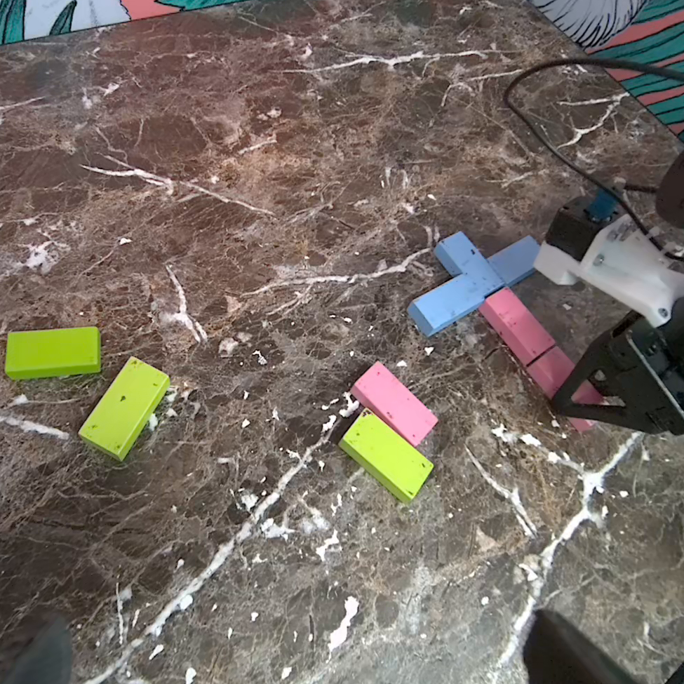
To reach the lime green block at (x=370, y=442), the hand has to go right.
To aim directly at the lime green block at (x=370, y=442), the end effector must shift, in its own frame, down.
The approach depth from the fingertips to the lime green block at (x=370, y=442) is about 209 millimeters.
